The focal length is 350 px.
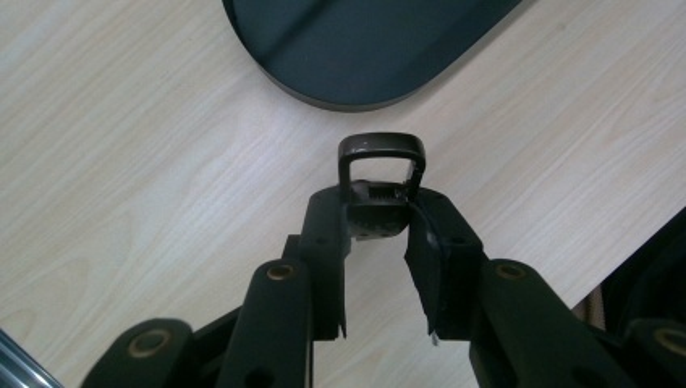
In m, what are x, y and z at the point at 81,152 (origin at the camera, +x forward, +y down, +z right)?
(0.224, -0.027, -0.168)

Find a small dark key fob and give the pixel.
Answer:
(381,194)

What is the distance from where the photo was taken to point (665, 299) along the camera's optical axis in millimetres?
298

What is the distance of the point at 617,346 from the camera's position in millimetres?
60

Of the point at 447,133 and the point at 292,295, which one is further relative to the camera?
the point at 447,133

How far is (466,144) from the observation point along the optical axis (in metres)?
0.234

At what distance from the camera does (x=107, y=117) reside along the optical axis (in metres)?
0.223

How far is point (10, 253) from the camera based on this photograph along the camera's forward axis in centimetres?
22.6

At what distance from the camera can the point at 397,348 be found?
242mm

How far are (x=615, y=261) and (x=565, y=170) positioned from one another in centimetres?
7.4

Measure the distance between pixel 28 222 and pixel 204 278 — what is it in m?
0.118

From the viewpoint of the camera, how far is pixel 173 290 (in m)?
0.233

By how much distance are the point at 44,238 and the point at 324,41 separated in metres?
0.222

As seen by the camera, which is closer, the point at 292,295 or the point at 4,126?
the point at 292,295

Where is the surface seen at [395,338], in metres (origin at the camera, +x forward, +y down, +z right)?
(0.241, 0.099, 0.036)

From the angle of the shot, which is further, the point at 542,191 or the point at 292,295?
the point at 542,191

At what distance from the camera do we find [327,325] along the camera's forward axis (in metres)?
0.074

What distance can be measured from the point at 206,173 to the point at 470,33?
0.194 metres
